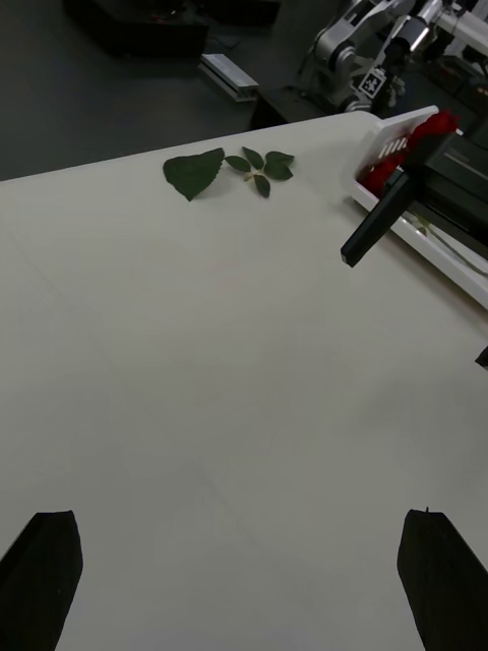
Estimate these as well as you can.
Q: What's the depth to the surface at x=463, y=291?
A: 1.833 meters
B: 1.285 meters
C: 0.631 meters
D: 0.900 meters
A: C
Q: Please tell me the depth of the surface at x=192, y=72 as seen from the camera.
A: 3.743 meters
B: 2.508 meters
C: 5.584 meters
D: 8.332 meters
A: B
Q: what depth is the surface at x=313, y=337 at
A: 0.467 meters
B: 0.317 meters
C: 0.689 meters
D: 1.015 meters
A: A
Q: Work out how far the surface at x=88, y=347 is from the camera's viewpoint.
A: 0.368 meters
B: 0.165 meters
C: 0.247 meters
A: A
